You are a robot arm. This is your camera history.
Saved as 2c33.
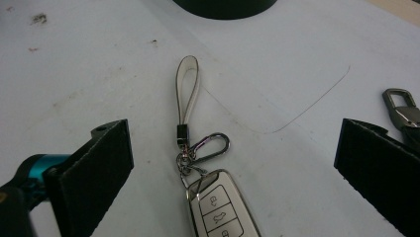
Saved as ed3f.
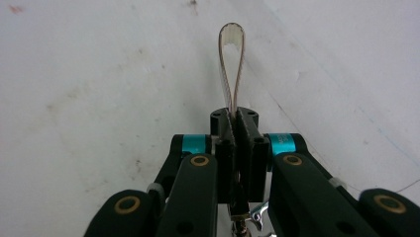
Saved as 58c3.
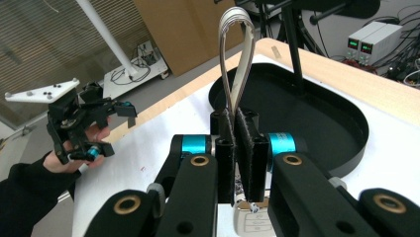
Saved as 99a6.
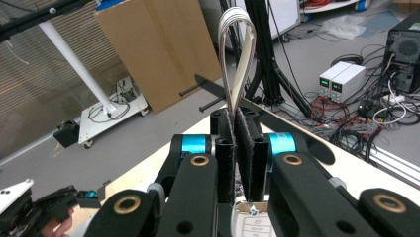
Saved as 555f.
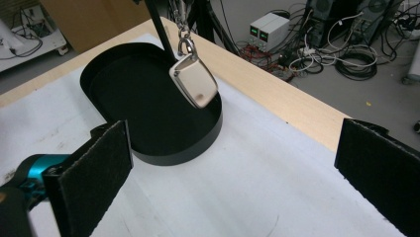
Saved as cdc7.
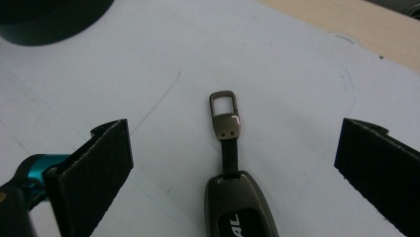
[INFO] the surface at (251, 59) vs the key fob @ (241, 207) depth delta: 6.2 cm
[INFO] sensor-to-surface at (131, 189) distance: 15.6 cm
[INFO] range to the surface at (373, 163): 7.4 cm
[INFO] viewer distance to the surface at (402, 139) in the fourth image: 101.7 cm
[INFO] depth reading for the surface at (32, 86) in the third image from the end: 192.3 cm
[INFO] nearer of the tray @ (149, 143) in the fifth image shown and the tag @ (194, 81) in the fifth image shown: the tag
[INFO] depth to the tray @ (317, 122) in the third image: 32.6 cm
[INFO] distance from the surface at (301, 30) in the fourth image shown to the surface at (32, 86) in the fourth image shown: 263.9 cm
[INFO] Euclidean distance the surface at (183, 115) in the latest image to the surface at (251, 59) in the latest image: 7.8 cm
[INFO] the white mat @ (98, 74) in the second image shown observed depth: 14.4 cm
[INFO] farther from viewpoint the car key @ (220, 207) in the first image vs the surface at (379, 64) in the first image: the surface at (379, 64) in the first image
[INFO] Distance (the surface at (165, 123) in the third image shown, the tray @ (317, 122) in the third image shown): 29.8 cm
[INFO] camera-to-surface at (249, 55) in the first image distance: 22.8 cm
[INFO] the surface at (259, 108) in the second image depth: 12.8 cm
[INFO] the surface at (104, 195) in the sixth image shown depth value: 7.3 cm
